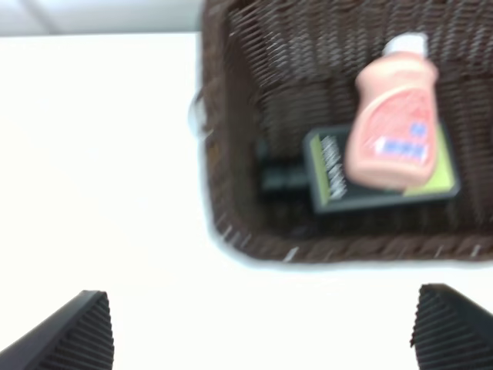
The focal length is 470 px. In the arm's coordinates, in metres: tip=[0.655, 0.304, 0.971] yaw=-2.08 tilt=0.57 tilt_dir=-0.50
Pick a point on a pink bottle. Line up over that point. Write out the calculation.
Pink bottle: pixel (390, 149)
Going straight down, the gripper lands at: (257, 279)
Error right in the image ≈ 0.093 m
Error up in the image ≈ 0.088 m
Image right, in the arm's axes = (cos(yaw), sin(yaw)) = (cos(-2.08), sin(-2.08)) = (-0.487, -0.873)
Image up, in the arm's axes = (-sin(yaw), cos(yaw)) = (0.873, -0.487)
Move = error right × image right + error up × image up = 0.093 × (-0.487, -0.873) + 0.088 × (0.873, -0.487) = (0.032, -0.124) m
Goal = tip + move = (0.655, 0.304) + (0.032, -0.124) = (0.687, 0.180) m
Distance to move = √(0.032² + (-0.124)²) = 0.128 m
Lined up to begin with (within 0.02 m)? 0.128 ≥ 0.02, so no
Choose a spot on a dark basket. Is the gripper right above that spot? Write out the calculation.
Dark basket: pixel (285, 59)
Going straight down, the gripper lands at: (257, 279)
Error right in the image ≈ 0.027 m
Error up in the image ≈ 0.182 m
Image right, in the arm's axes = (cos(yaw), sin(yaw)) = (cos(-2.08), sin(-2.08)) = (-0.487, -0.873)
Image up, in the arm's axes = (-sin(yaw), cos(yaw)) = (0.873, -0.487)
Move = error right × image right + error up × image up = 0.027 × (-0.487, -0.873) + 0.182 × (0.873, -0.487) = (0.146, -0.112) m
Goal = tip + move = (0.655, 0.304) + (0.146, -0.112) = (0.801, 0.192) m
Distance to move = √(0.146² + (-0.112)²) = 0.184 m
Lined up (within 0.02 m)? 0.184 ≥ 0.02, so no
